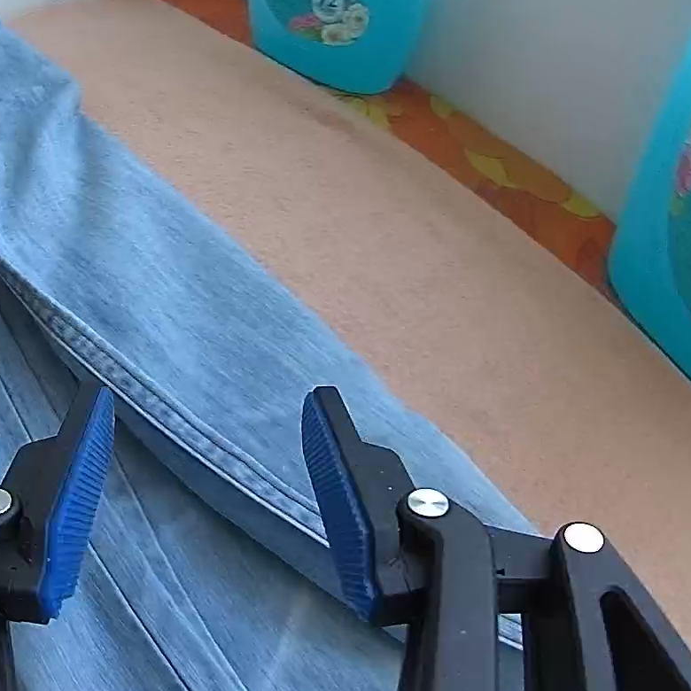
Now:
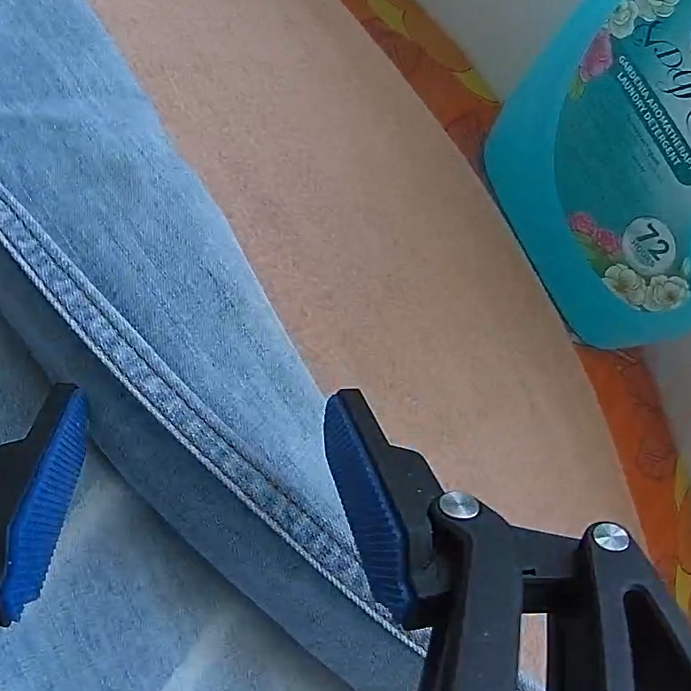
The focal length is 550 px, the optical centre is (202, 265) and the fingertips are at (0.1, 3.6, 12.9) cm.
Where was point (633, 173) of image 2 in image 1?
out of view
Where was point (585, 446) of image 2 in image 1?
out of view
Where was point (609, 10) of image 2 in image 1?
[686, 123]
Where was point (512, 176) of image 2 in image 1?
[640, 295]
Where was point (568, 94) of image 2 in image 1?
[670, 212]
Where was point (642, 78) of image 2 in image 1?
out of view
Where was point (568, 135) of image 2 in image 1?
[679, 249]
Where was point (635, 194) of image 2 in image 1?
out of view
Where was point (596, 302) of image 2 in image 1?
out of view
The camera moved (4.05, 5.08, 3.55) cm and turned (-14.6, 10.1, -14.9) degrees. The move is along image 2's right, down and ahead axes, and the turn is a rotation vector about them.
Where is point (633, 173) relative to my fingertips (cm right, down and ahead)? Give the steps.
In image 1: out of view, so can't triangulate
Estimated depth ~ 17.0 cm
Right of the camera ~ 17.6 cm
Down from the camera ~ -3.8 cm
Offset = (right, down, depth) - fingertips = (17.6, -3.8, 17.0) - (0.1, 3.6, 12.9) = (17.5, -7.4, 4.1) cm
If I closed now, would that point be between the fingertips? no
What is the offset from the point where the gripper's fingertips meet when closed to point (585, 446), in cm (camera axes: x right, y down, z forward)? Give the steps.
In image 1: out of view, so can't triangulate
Estimated depth ~ 19.4 cm
Right of the camera ~ 17.4 cm
Down from the camera ~ 8.2 cm
Offset = (right, down, depth) - fingertips = (17.4, 8.2, 19.4) - (0.1, 3.6, 12.9) = (17.3, 4.6, 6.5) cm
If I closed now, would that point be between the fingertips? no
